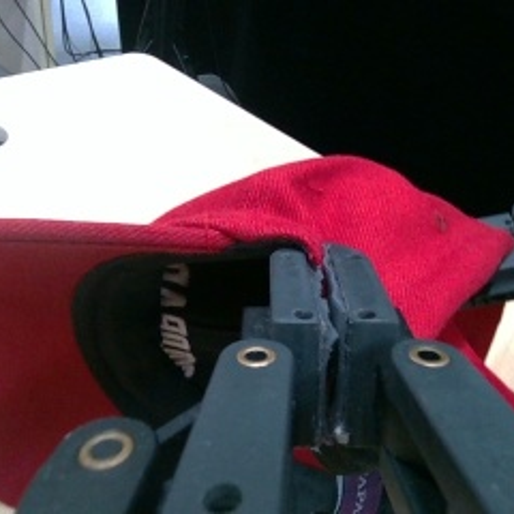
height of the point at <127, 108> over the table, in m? Approximately 0.000 m.
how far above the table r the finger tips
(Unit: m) Approximately 0.165 m.
